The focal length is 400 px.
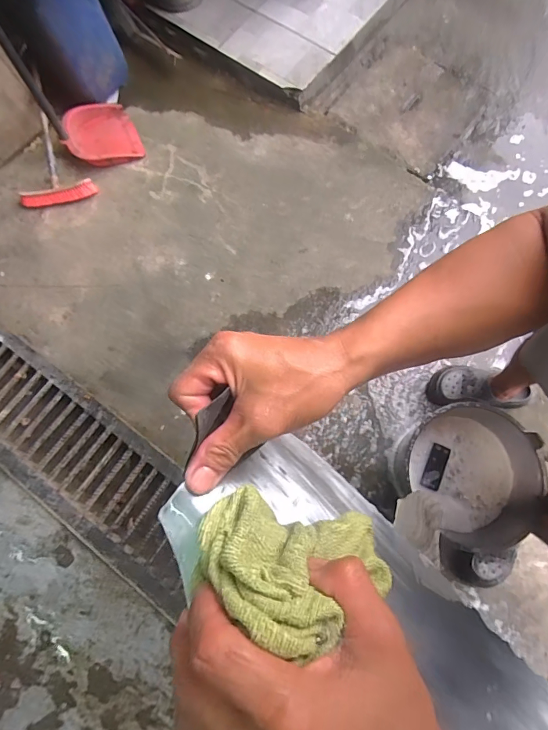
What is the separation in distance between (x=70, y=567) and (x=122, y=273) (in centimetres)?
89.1

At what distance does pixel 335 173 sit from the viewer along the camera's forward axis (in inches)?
54.83

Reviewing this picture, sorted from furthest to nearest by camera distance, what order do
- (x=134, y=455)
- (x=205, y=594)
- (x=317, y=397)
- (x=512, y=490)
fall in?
(x=134, y=455) > (x=512, y=490) > (x=317, y=397) > (x=205, y=594)

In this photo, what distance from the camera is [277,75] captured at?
1453 millimetres

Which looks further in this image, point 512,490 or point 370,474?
point 370,474

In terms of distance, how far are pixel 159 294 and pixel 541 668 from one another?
148.2cm

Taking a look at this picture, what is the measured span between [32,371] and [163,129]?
3.286 ft

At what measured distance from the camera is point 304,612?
8.09 inches

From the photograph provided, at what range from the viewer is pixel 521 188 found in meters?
1.389

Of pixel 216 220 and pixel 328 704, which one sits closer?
pixel 328 704

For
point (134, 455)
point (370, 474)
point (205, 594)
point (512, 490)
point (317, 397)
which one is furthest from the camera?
point (134, 455)

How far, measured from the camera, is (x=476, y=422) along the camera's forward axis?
1.013 metres

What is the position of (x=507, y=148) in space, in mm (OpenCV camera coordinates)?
(922, -862, 1437)

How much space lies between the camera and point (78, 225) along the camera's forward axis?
145.0 centimetres

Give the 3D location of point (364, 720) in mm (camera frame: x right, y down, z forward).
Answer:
(41, 155, 189)

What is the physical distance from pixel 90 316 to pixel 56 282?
0.186 m

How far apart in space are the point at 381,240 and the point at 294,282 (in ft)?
1.114

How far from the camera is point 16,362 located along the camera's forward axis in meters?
1.427

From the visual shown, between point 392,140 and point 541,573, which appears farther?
point 392,140

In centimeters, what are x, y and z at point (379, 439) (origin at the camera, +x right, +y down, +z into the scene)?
(31.6, 21.1, 117.9)

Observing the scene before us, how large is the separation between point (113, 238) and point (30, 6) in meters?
0.722

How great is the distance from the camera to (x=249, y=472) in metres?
0.298

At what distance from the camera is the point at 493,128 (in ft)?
4.798
